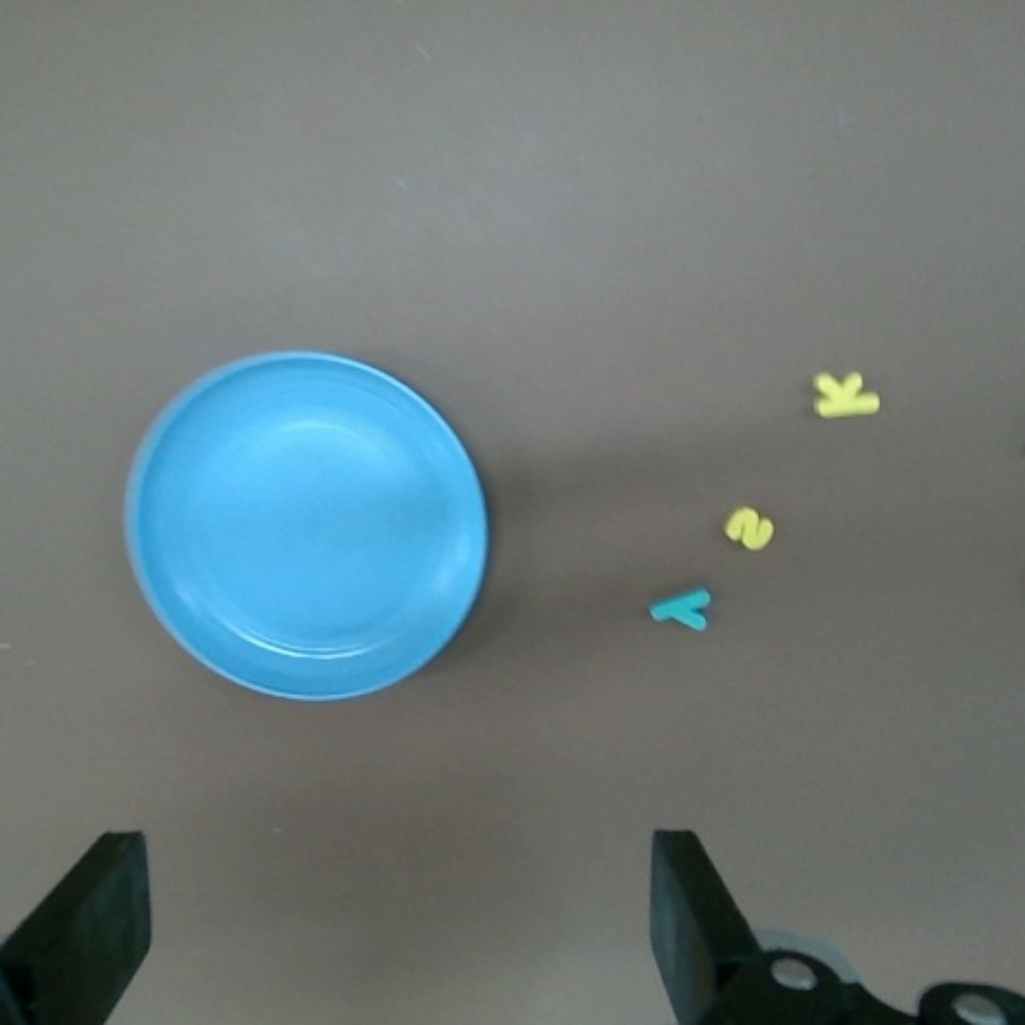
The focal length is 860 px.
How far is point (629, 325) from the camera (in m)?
0.468
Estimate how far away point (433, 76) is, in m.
0.441
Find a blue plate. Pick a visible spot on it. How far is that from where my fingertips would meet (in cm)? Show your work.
Where the fingertips would meet: at (402, 850), depth ≈ 16.4 cm
Blue plate: at (307, 525), depth ≈ 49.1 cm
Forward = object depth − fingertip depth = 49.1 − 16.4 = 32.7 cm
Right of the fingertips ≈ -7.5 cm
Down from the fingertips ≈ -6.3 cm
Straight-line distance = √(forward² + right² + down²) = √(32.7² + (-7.5)² + (-6.3)²) = 34.1 cm
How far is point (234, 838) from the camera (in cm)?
54.7
